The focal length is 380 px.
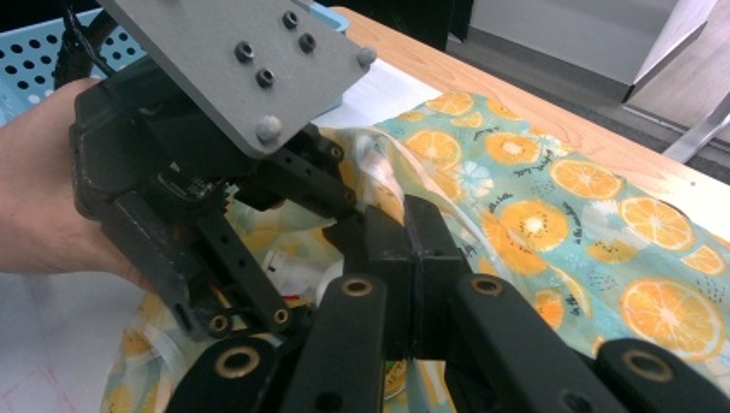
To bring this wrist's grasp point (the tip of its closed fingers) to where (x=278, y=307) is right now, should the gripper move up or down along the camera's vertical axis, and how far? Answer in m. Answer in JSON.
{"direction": "down", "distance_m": 0.025}

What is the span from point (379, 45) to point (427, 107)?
19.9cm

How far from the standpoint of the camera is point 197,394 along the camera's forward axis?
1.99 inches

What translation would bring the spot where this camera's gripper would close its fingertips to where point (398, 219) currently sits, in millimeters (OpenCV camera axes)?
(2, -2, 1)

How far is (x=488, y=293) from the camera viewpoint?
7.0 centimetres

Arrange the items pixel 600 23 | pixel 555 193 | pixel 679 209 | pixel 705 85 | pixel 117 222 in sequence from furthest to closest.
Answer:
1. pixel 705 85
2. pixel 600 23
3. pixel 679 209
4. pixel 555 193
5. pixel 117 222

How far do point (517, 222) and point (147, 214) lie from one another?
9.61 inches

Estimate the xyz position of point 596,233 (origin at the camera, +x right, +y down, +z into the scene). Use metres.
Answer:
(0.165, 0.019, 0.264)

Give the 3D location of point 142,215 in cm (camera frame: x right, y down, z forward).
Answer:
(-6.8, 0.3, 11.3)

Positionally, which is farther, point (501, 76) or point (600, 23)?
point (501, 76)

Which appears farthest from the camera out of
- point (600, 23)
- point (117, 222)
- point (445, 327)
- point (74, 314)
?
point (600, 23)

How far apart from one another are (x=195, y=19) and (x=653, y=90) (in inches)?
72.33

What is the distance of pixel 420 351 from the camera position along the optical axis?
8.1cm

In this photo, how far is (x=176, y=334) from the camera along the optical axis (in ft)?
0.603

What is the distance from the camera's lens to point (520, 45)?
1586 mm

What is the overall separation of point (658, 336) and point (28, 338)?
0.389 metres

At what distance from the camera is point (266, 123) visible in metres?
0.099

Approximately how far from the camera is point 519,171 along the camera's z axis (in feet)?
1.000

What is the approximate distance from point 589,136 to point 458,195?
0.182m

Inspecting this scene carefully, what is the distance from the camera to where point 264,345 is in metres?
0.060

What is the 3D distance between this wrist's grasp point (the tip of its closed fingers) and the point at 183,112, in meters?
0.073

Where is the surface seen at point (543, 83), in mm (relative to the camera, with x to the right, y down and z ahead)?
(731, -501, 1522)

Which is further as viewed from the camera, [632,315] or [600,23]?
[600,23]

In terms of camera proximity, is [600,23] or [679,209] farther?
[600,23]

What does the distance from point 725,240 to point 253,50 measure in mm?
336

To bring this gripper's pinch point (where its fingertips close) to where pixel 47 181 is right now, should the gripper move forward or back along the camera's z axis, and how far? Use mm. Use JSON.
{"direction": "forward", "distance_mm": 27}

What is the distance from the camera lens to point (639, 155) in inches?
13.95
